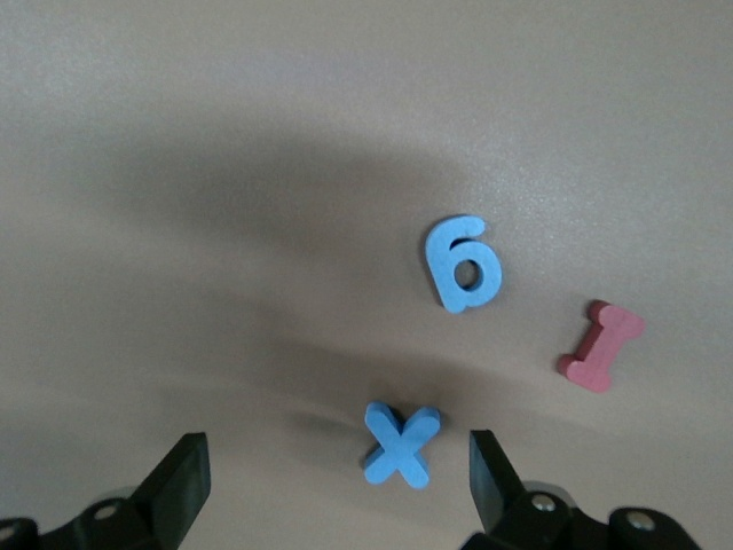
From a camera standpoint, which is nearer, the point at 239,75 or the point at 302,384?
the point at 239,75

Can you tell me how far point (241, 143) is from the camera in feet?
0.520

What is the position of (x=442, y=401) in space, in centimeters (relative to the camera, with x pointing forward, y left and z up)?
(17.4, -2.9, -4.9)

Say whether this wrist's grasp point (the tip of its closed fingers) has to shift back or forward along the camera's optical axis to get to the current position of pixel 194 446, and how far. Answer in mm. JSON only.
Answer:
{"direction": "back", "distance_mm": 27}

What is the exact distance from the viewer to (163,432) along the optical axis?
0.183 m

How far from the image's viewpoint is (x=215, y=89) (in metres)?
0.155

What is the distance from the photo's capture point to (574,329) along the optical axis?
16.5 cm

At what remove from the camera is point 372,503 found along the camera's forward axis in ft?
0.606

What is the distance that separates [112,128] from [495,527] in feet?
0.571

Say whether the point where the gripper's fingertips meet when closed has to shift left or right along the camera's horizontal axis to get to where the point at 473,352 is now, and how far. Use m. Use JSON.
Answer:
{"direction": "right", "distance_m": 0.051}

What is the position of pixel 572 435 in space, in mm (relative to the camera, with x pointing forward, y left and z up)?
(174, -80, -63)

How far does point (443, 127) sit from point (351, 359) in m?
0.092

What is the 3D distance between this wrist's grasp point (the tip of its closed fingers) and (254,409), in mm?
39

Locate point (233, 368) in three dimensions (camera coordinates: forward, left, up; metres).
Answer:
(0.176, 0.054, -0.036)

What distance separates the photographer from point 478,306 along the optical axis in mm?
166

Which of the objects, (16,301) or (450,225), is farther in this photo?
(16,301)

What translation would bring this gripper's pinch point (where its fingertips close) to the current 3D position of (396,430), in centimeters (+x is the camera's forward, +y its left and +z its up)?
(0.6, -2.1, 0.1)

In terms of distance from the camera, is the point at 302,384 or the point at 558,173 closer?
the point at 558,173

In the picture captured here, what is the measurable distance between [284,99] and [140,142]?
5.6cm

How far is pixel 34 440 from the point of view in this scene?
0.613 feet

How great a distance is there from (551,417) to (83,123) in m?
0.208

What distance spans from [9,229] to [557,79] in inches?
8.21

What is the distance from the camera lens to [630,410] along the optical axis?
170 mm

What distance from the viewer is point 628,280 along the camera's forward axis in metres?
0.161

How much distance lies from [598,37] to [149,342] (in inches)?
7.75
